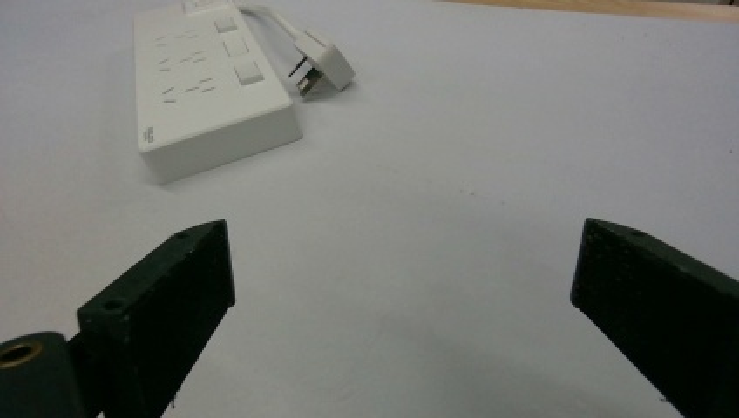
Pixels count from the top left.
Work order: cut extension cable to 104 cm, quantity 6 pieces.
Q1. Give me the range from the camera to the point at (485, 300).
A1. 151 millimetres

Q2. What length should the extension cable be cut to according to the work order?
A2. 104 cm

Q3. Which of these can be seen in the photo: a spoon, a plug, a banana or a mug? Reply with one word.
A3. Plug

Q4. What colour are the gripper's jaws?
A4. The gripper's jaws are black.

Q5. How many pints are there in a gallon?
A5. Eight pints

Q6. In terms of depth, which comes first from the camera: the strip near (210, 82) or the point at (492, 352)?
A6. the point at (492, 352)

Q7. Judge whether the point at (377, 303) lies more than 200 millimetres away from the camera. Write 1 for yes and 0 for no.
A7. 0

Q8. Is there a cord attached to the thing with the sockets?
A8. Yes, a short length of cord can be seen at its far end.

